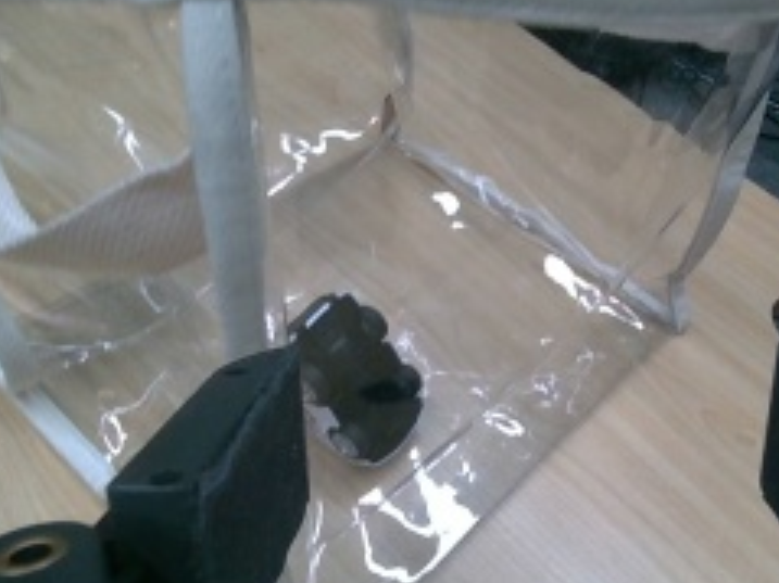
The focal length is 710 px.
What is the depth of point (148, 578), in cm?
6.5
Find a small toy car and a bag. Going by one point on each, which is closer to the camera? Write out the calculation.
Small toy car: at (363, 385), depth ≈ 26.9 cm
Bag: at (122, 118), depth ≈ 39.1 cm
Depths: 26.9 < 39.1
Closer to the camera: small toy car
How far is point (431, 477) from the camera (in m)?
0.284
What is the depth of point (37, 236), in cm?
15.7
